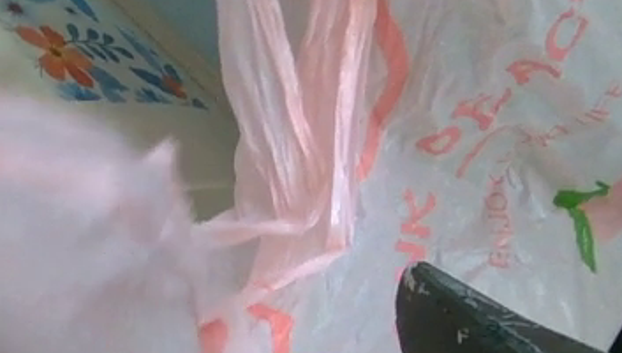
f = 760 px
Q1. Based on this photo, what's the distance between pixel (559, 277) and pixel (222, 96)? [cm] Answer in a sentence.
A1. distance from pixel (559, 277) to pixel (222, 96) is roughly 21.6cm

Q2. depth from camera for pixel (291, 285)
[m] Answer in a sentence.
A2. From the viewpoint of this photo, pixel (291, 285) is 0.218m away.

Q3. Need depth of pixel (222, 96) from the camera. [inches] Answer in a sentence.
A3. The depth of pixel (222, 96) is 17.4in.

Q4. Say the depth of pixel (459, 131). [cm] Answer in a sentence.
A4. In camera coordinates, pixel (459, 131) has a depth of 25.6cm.

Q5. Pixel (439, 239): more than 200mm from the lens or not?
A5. yes

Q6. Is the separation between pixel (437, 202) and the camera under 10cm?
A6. no

